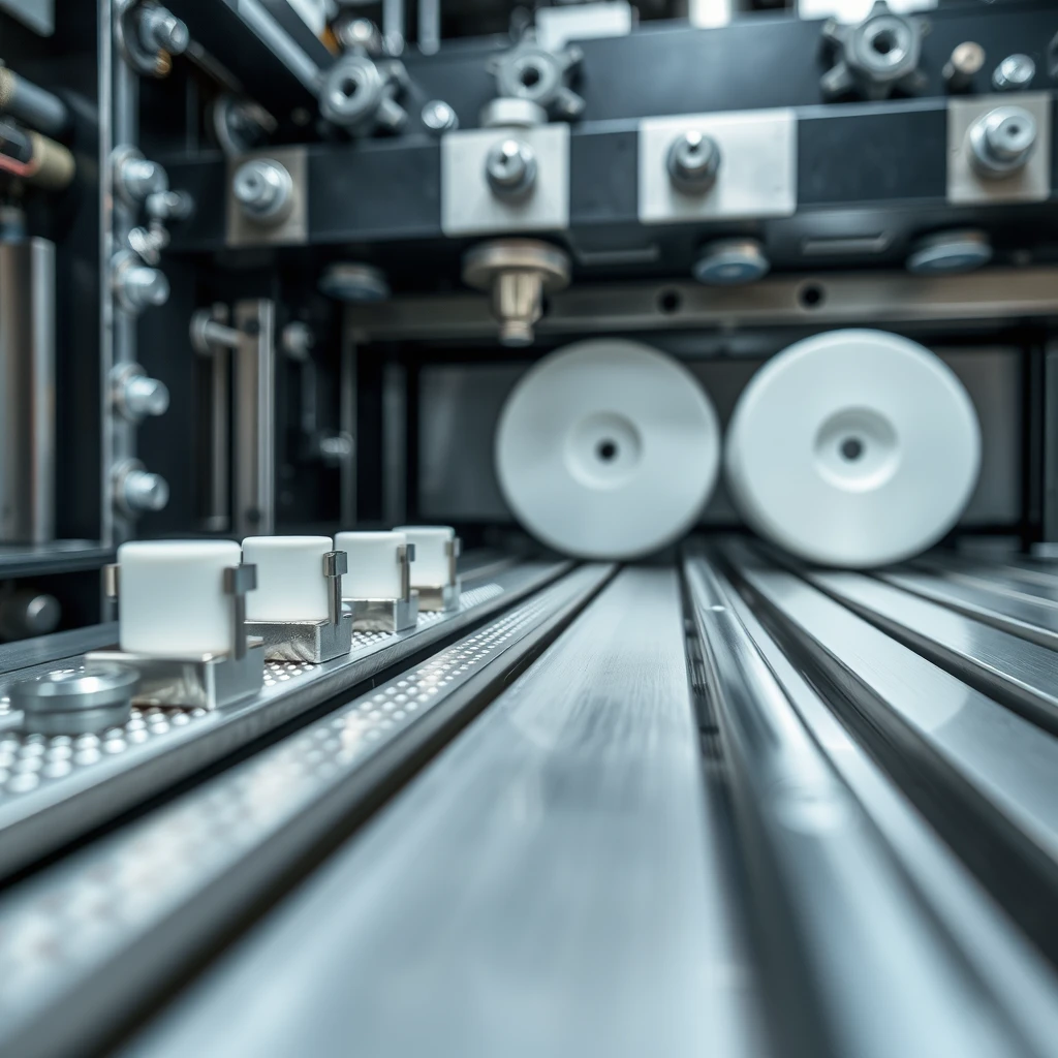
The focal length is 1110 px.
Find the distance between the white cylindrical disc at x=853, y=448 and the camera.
~22.4 in

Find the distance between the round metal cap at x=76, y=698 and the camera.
~9.9 in

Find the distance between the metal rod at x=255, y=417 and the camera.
~23.2 in

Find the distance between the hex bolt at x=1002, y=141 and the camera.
~18.8 in

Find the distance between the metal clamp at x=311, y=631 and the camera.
~11.7 in

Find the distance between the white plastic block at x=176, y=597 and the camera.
~10.5 in

